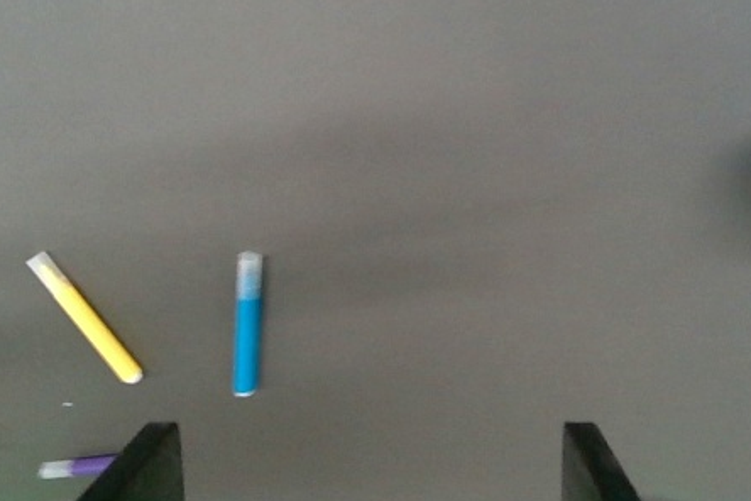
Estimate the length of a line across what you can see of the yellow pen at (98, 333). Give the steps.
Actual size ≈ 13.1 cm
Edge pixels: (34, 255), (137, 381)
Size in the image = sqrt((137 - 34)^2 + (381 - 255)^2) = 163 px
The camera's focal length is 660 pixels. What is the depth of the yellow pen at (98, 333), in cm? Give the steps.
Distance = focal length * actual size / size in the image = 660 * 13.1 / 163 = 53.0 cm
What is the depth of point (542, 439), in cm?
50.0
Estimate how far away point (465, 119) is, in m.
0.402
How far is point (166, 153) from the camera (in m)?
0.451
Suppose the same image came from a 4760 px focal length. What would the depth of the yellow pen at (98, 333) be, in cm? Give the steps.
Distance = focal length * actual size / size in the image = 4760 * 13.1 / 163 = 382.6 cm
